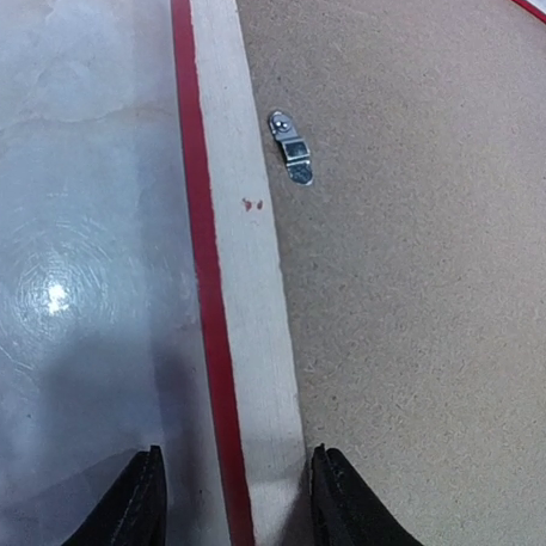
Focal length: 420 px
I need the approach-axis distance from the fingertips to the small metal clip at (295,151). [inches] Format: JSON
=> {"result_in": 2.2}
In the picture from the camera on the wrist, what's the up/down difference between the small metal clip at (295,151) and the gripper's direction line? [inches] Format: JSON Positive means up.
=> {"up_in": 2.5}
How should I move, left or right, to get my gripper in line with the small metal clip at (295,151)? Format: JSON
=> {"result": "right"}
